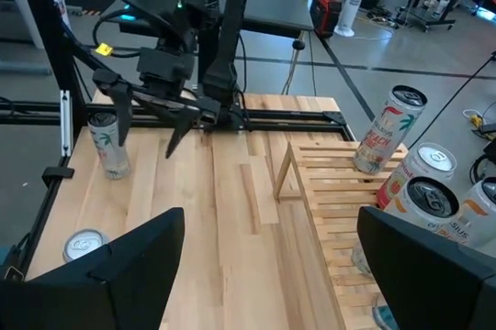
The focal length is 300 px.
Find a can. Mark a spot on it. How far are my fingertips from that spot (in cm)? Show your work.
Where the fingertips would meet: at (275, 217), depth: about 10.9 cm
Can: at (392, 124), depth: about 46.5 cm
Ahead = object depth - fingertip depth = 46.5 - 10.9 = 35.6 cm
Right of the fingertips: about 22.0 cm
Down from the fingertips: about -8.6 cm
Total distance = sqrt(ahead^2 + right^2 + down^2) = sqrt(35.6^2 + 22.0^2 + (-8.6)^2) = 42.7 cm
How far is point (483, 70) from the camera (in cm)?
349.8
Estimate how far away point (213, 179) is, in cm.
70.9
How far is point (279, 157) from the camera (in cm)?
79.1
